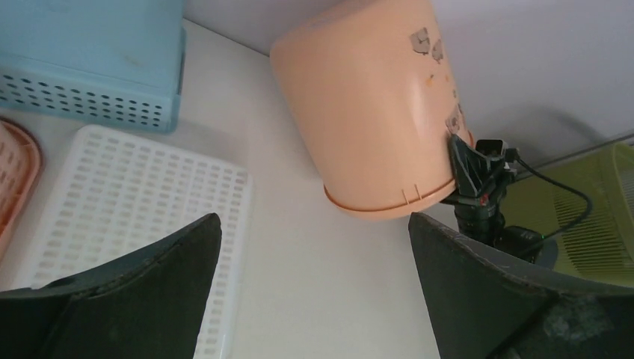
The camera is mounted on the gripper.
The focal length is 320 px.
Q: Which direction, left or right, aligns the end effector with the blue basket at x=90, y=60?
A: left
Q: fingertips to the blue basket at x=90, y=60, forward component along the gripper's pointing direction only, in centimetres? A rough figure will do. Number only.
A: 27
